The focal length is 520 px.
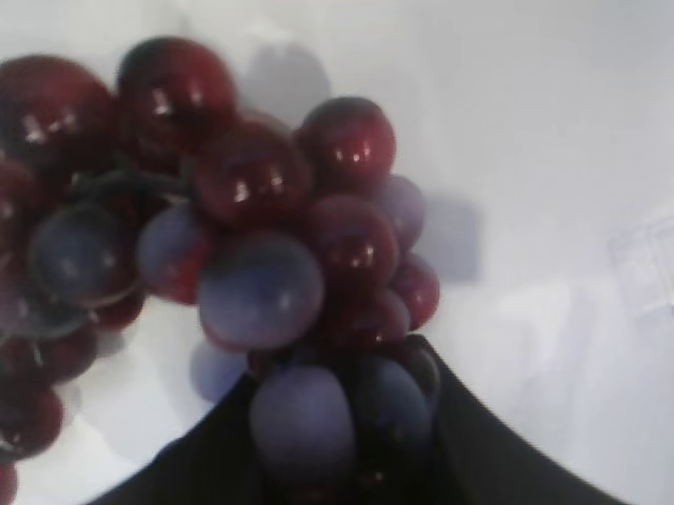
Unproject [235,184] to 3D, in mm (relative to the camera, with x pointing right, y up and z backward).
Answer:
(-15, 8, -78)

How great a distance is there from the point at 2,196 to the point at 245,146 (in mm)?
40

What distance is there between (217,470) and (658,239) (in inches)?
4.80

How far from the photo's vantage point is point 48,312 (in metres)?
0.093

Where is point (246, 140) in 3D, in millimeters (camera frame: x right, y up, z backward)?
(-14, 15, -81)

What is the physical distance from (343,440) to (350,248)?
0.093ft

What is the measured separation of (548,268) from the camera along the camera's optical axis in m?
0.136

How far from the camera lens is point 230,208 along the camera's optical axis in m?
0.079

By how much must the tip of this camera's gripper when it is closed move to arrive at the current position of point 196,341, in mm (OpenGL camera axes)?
(-39, 4, -17)

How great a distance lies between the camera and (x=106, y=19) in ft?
0.389

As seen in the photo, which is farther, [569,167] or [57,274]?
[569,167]

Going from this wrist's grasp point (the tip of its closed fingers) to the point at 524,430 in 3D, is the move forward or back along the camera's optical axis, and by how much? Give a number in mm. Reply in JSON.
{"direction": "forward", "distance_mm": 27}

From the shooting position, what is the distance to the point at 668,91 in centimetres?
12.5

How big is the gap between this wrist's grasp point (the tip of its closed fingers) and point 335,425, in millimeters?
47

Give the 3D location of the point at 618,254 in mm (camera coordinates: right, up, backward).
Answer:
(73, -5, -135)

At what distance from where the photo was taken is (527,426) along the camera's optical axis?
0.147 meters

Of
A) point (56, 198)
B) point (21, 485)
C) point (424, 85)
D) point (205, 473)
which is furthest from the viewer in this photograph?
point (21, 485)

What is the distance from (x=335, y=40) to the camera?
4.75 inches

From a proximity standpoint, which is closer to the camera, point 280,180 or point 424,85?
point 280,180

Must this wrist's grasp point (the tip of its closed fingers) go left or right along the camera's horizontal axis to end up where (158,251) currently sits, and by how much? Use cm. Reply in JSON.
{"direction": "left", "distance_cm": 3.0}

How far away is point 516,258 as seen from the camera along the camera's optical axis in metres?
0.135

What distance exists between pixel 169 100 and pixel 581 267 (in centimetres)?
10.9

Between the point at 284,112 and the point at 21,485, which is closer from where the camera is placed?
the point at 284,112

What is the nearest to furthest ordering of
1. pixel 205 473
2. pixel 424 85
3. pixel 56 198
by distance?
1. pixel 205 473
2. pixel 56 198
3. pixel 424 85

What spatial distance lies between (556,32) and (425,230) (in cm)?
5.5

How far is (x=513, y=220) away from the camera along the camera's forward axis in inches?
5.20
